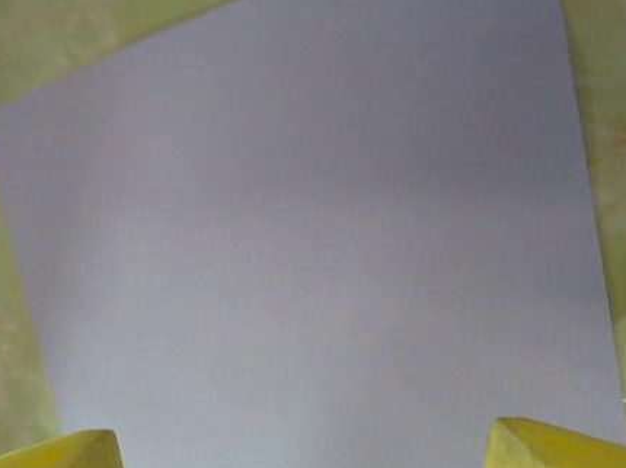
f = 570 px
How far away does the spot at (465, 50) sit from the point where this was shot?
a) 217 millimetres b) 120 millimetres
b
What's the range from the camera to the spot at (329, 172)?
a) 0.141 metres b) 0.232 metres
a
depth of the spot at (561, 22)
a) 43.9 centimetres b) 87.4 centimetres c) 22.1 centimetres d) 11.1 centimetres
d
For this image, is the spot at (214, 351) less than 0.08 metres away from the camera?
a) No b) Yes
a
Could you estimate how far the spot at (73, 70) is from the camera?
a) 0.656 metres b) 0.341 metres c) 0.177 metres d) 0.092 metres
c
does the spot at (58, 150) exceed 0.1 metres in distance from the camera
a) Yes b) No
a
